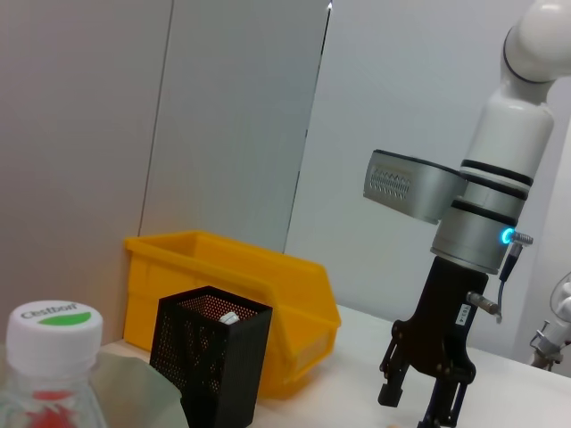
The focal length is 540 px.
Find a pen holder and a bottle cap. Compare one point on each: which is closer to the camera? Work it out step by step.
Pen holder: pixel (211, 358), depth ≈ 42.5 cm
Bottle cap: pixel (54, 334), depth ≈ 18.8 cm
Compare the depths: 18.8 < 42.5
Answer: bottle cap
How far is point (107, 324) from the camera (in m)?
0.596
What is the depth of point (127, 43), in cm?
52.7
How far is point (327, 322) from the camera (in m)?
0.629
